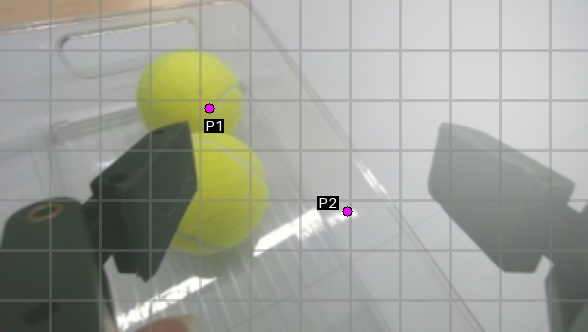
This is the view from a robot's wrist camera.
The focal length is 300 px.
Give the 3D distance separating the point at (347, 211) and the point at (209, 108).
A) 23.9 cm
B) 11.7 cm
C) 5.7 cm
B
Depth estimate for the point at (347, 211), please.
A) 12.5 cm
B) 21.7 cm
B
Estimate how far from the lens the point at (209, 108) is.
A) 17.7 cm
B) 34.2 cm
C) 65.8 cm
A
